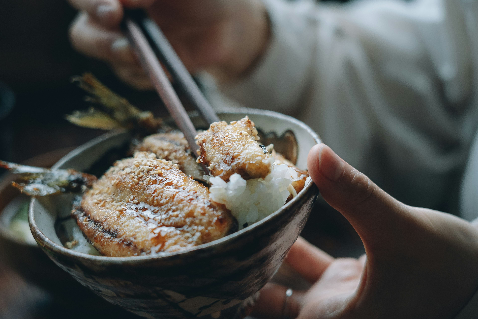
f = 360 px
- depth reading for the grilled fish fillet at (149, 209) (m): 0.165
